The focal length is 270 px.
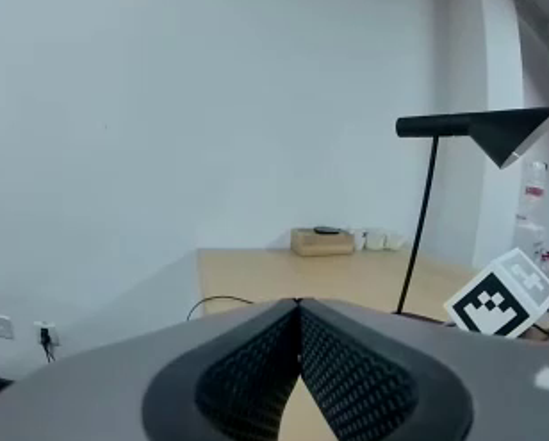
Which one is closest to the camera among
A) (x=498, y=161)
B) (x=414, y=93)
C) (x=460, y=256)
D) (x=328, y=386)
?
(x=328, y=386)

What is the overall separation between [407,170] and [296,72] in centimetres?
75.2

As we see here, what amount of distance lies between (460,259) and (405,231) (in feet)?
1.319

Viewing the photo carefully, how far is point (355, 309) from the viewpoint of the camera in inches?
4.01

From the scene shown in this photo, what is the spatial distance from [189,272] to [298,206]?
0.486 meters

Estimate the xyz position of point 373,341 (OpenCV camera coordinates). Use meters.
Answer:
(0.030, 0.038, 0.078)

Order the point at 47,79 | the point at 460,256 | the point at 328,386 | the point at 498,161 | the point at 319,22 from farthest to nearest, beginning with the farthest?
the point at 460,256
the point at 319,22
the point at 47,79
the point at 498,161
the point at 328,386

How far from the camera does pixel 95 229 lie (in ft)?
2.716

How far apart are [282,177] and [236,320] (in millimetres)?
948

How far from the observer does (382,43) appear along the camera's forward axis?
3.431 feet

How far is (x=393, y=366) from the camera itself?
0.220 feet

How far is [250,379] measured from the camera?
0.085 metres

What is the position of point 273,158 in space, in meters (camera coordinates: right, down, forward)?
(-0.005, -0.234, 0.991)

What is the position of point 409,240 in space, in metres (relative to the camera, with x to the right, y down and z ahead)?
(0.718, 0.121, 1.357)

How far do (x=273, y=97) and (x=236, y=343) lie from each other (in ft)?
3.221

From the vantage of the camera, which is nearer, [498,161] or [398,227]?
[498,161]

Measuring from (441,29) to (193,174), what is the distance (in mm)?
1609

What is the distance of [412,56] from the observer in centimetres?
112.8

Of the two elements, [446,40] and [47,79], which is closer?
[47,79]

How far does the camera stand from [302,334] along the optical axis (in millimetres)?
107

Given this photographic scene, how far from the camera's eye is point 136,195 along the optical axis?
85.1 cm

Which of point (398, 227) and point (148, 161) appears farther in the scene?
point (398, 227)

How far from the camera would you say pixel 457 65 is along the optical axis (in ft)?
4.063
